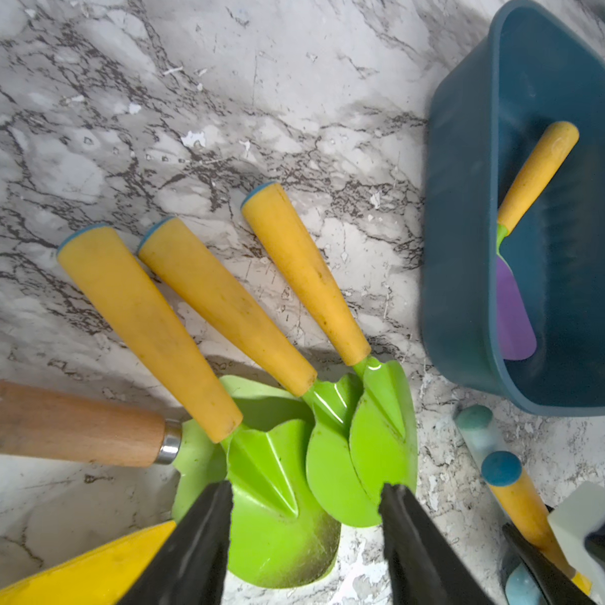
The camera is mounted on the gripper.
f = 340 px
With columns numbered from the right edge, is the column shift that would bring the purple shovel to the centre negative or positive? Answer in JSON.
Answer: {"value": "positive"}
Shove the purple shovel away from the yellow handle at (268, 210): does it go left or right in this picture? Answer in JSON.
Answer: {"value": "right"}
